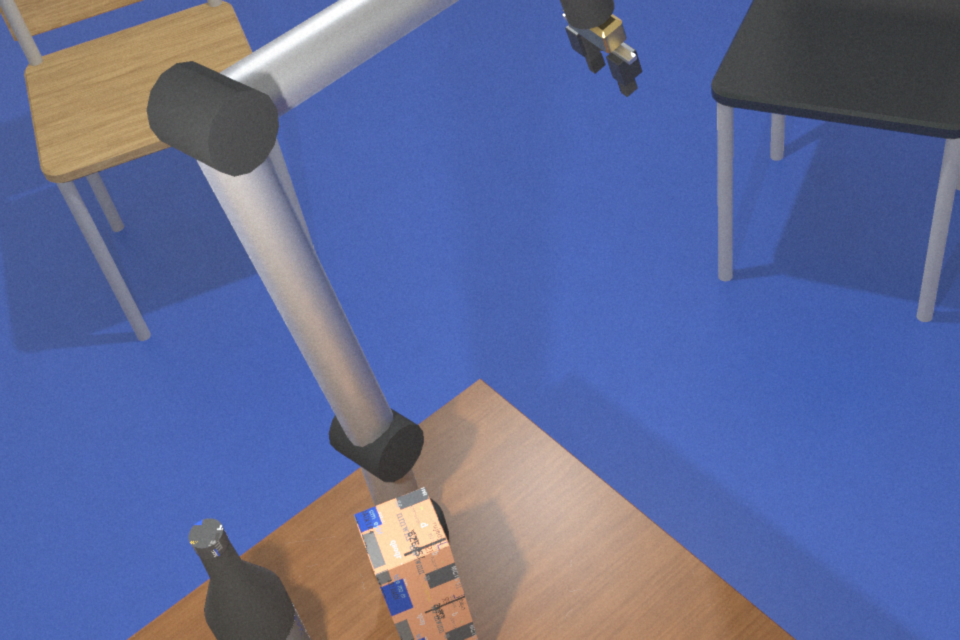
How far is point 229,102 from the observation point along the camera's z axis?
84.5cm

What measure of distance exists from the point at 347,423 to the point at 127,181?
193.7 centimetres

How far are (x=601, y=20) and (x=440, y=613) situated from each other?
1.944ft

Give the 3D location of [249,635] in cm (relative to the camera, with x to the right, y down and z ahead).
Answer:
(-20.7, 28.4, 108.7)

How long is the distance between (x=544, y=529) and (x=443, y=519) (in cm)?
11.3

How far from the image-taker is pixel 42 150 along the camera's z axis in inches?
88.20

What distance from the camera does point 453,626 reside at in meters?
1.170

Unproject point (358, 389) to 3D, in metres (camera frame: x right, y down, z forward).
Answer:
(-0.112, 0.064, 1.118)

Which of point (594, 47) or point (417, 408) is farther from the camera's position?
point (417, 408)

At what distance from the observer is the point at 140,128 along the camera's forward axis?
7.356ft

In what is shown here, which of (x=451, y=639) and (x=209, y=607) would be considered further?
(x=451, y=639)

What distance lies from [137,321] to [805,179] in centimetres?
142.5

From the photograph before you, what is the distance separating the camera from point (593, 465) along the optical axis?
213.6 cm

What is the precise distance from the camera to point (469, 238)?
2587 millimetres

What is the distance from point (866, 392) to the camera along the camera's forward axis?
2157 mm

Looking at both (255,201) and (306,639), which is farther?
(306,639)

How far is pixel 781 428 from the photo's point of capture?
213.1 centimetres
